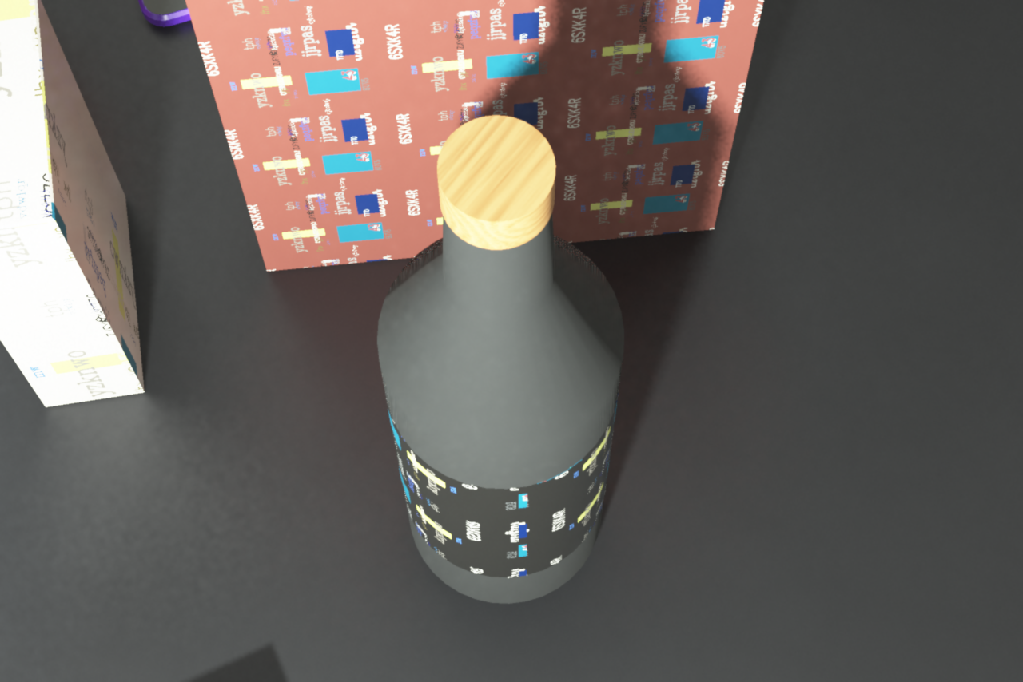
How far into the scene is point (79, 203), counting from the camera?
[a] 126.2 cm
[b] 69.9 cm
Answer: b
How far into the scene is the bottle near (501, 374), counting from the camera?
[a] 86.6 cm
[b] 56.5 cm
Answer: b
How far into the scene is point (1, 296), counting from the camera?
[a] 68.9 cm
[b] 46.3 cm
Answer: a
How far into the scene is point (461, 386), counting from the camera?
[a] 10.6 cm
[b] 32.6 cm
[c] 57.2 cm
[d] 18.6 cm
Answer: c
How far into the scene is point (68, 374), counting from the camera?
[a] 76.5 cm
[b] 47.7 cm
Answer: a
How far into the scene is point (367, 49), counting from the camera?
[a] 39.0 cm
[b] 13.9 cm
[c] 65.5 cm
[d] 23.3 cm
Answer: c
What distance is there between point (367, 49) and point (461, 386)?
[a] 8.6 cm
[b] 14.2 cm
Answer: b
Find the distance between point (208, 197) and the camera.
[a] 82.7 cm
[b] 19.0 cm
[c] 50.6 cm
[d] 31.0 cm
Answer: a
